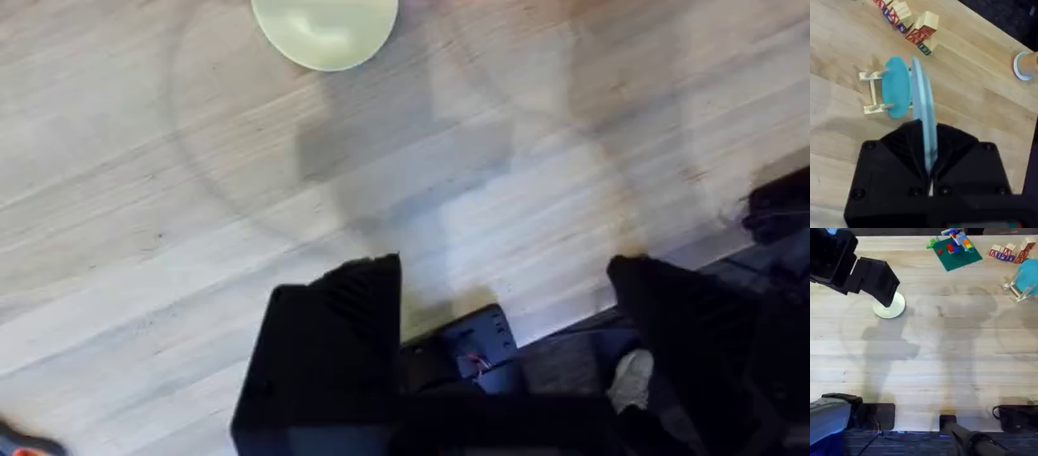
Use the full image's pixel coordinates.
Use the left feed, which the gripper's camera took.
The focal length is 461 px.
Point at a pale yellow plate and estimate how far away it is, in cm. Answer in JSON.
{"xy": [327, 25], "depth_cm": 37.5}
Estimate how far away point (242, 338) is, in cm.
47.1
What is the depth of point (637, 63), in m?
0.43
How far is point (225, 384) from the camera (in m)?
0.49
